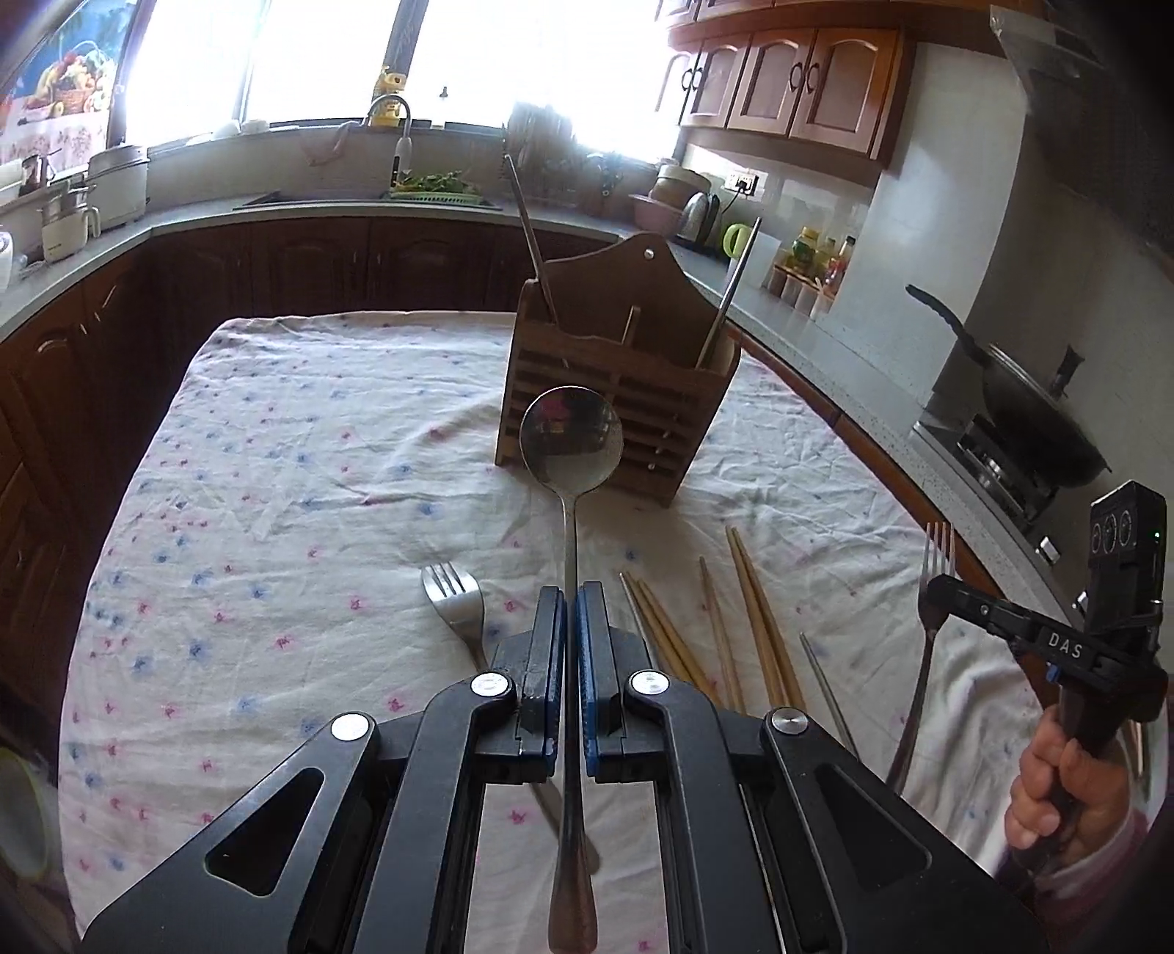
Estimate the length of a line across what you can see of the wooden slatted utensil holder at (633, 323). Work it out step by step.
True size ≈ 14.4 cm
Edges: (513, 334), (727, 387)
Size in the image = sqrt((727 - 513)^2 + (387 - 334)^2) = 220 px
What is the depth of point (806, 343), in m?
0.730
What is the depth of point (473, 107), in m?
1.303
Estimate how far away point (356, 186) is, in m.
1.272
